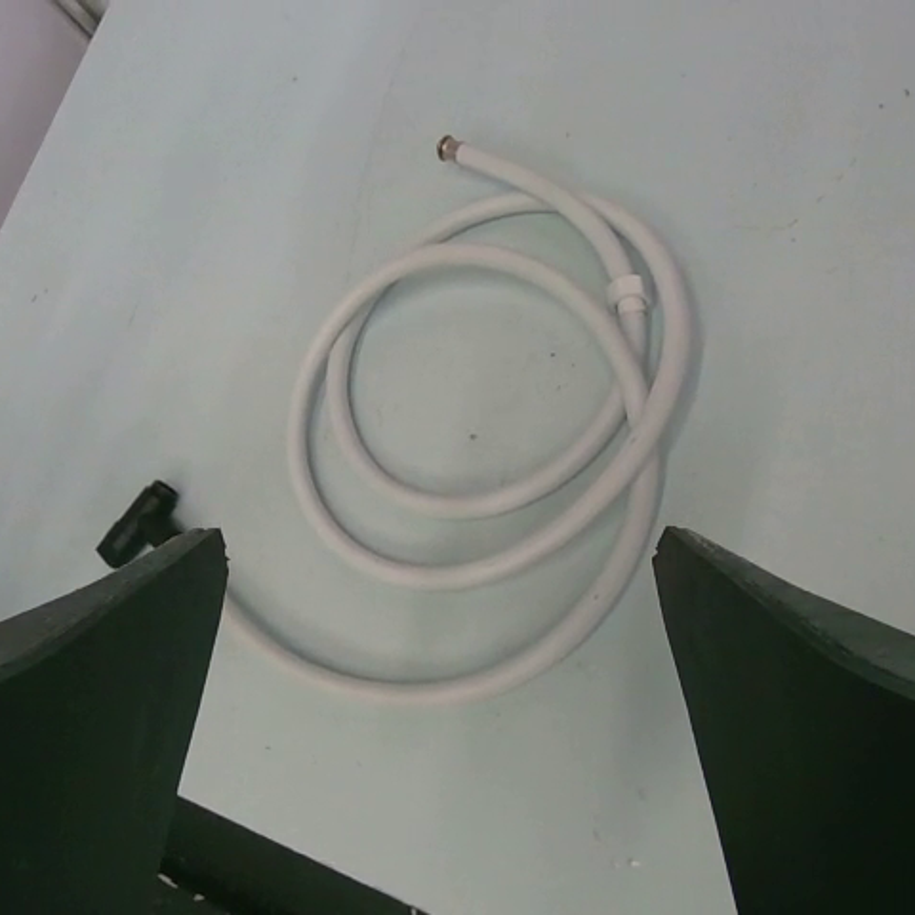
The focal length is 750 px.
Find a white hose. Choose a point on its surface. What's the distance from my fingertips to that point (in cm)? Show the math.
Where the fingertips would meet: at (439, 547), depth ≈ 14.9 cm
White hose: at (616, 315), depth ≈ 42.1 cm
Ahead = object depth - fingertip depth = 42.1 - 14.9 = 27.2 cm
Right of the fingertips ≈ 9.8 cm
Down from the fingertips ≈ -10.0 cm
Distance = √(ahead² + right² + down²) = √(27.2² + 9.8² + (-10.0)²) = 30.6 cm
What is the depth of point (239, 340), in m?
0.545
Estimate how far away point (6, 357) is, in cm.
66.1
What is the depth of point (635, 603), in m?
0.369
